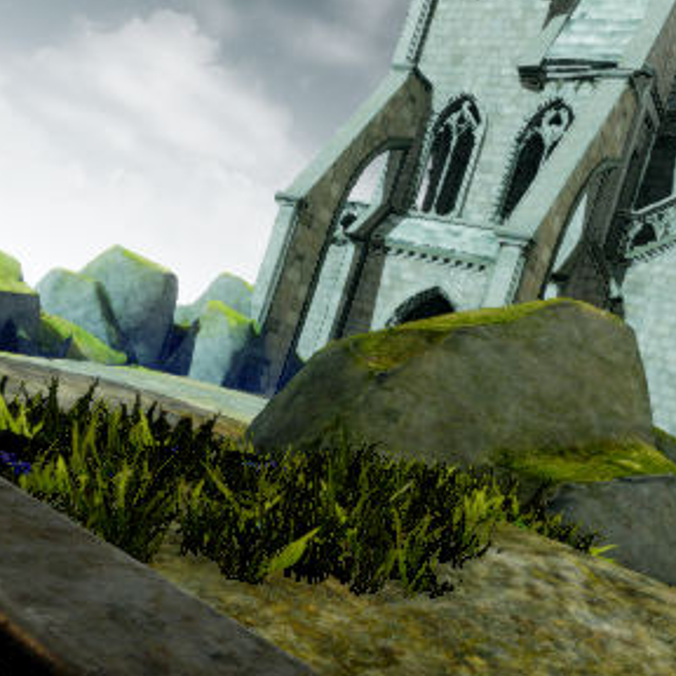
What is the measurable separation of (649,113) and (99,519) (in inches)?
959

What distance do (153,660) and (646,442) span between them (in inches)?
362

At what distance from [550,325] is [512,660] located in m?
7.49

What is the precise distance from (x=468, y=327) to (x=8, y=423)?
20.5 feet

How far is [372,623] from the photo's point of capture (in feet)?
10.6

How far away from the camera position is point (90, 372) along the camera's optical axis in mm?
12969

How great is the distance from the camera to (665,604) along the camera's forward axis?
4.14 meters

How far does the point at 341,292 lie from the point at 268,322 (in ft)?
13.1

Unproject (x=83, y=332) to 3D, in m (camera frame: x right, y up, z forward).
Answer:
(-5.80, 0.13, 16.83)

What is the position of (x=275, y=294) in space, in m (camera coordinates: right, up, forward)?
(-1.84, 1.26, 21.76)

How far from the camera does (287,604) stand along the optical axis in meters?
3.21

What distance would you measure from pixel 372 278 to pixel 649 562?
57.2ft

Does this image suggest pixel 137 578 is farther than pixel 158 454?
No

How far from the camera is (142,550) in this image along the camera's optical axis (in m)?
3.28

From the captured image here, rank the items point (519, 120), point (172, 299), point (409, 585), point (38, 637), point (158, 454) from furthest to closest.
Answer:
point (519, 120) → point (172, 299) → point (158, 454) → point (409, 585) → point (38, 637)

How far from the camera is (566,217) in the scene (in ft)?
64.8

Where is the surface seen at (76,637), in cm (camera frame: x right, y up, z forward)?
(-66, -76, 187)

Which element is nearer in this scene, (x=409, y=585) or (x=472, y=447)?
(x=409, y=585)

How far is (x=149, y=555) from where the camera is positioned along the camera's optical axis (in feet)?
10.5

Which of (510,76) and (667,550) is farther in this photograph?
(510,76)

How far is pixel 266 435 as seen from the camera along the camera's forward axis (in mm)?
9395

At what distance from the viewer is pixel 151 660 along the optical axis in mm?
1883

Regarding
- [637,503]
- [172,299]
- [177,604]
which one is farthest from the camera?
[172,299]
